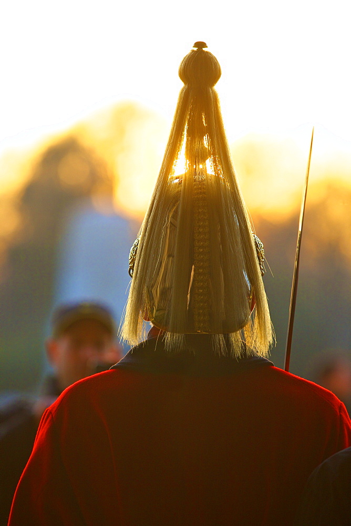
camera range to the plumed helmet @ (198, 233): 1.042 m
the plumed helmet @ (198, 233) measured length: 0.460 m
